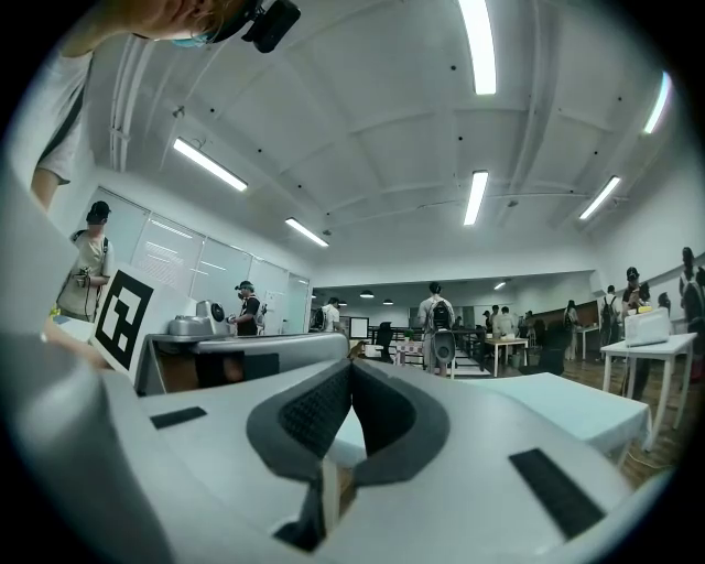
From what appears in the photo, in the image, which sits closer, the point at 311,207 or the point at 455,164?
the point at 455,164

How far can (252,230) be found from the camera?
11.401 ft

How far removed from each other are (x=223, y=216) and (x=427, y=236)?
4.775 m

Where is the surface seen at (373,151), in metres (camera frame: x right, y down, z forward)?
(0.347, -2.094, 2.332)

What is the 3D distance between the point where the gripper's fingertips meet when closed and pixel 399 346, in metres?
2.881

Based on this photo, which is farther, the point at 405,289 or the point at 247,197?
the point at 405,289

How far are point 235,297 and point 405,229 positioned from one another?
440.7cm

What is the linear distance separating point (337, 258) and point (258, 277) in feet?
7.844

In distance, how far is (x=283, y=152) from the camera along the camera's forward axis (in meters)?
2.341

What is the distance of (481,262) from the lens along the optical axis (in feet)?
10.815

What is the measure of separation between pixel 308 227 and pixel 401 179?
2762 mm

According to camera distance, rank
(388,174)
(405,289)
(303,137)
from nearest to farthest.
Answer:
1. (303,137)
2. (388,174)
3. (405,289)

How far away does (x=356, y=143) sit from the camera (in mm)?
2218

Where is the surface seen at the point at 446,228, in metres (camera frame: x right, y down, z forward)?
(2.386, -1.288, 3.821)

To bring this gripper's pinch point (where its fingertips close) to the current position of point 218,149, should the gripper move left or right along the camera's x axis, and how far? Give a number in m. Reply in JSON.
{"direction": "left", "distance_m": 2.322}

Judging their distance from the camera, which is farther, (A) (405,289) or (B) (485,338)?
(A) (405,289)

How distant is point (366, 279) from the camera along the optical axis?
4.515 m

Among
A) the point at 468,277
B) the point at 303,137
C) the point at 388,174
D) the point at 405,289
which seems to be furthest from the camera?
the point at 405,289

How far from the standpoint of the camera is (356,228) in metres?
4.632

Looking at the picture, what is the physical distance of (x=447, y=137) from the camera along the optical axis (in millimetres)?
1831

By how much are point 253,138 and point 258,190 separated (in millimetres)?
1234

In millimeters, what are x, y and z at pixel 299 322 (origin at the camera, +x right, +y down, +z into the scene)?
(-1550, 1244, 4605)

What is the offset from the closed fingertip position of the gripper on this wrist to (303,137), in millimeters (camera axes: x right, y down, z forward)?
(-765, -2278, 1981)

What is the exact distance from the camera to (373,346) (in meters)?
3.079

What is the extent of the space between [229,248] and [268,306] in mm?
1578

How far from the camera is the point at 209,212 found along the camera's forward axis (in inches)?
101.75

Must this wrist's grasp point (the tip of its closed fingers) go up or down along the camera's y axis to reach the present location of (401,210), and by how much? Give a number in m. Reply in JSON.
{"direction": "up", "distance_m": 1.215}
